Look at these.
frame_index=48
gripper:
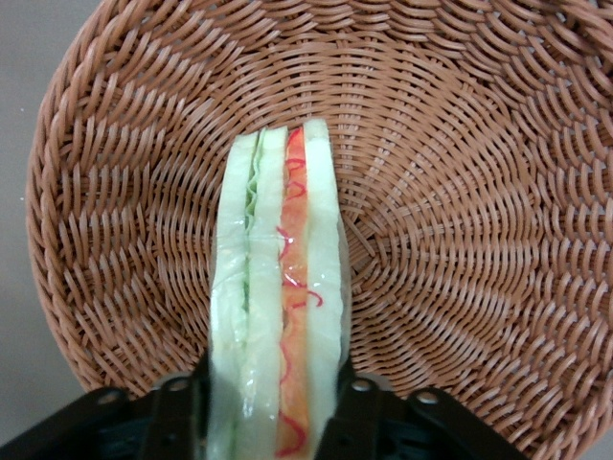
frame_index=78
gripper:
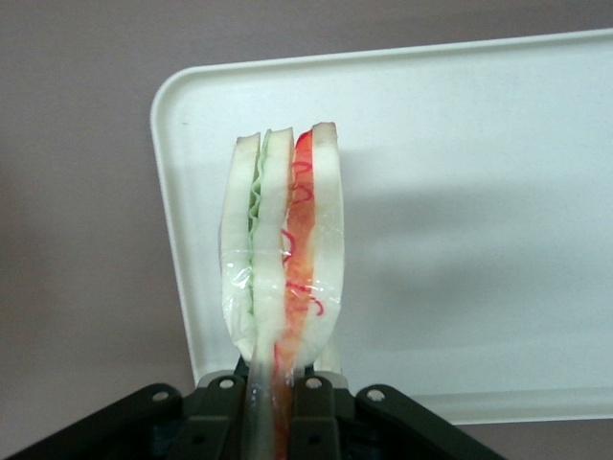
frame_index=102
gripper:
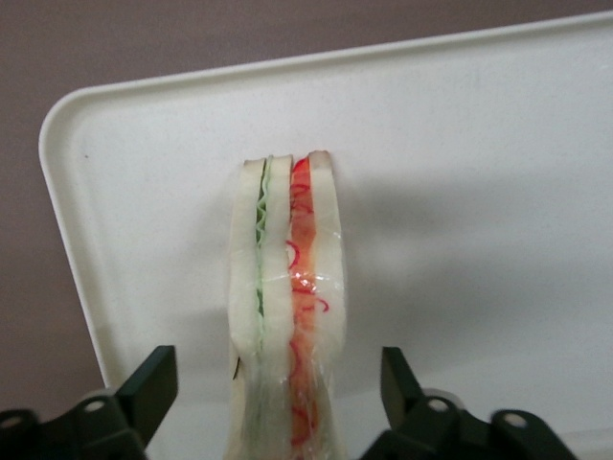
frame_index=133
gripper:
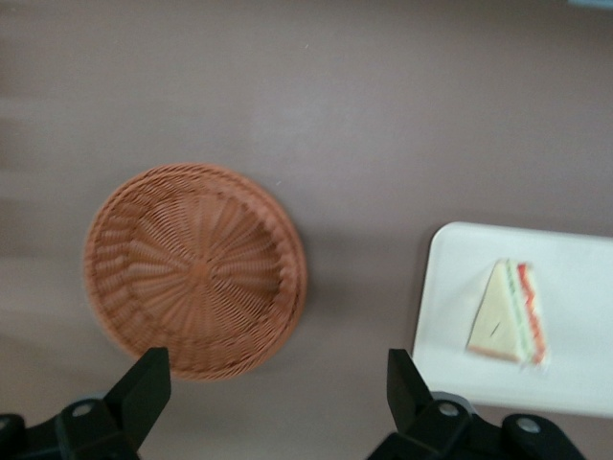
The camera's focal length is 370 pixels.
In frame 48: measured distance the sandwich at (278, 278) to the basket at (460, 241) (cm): 11.3
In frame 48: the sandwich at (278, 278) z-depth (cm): 13.5
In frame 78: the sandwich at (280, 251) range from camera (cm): 14.3
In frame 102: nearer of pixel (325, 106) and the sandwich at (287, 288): sandwich at (287, 288)
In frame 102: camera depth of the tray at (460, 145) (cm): 20.3
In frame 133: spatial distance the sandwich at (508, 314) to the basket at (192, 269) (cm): 45.6
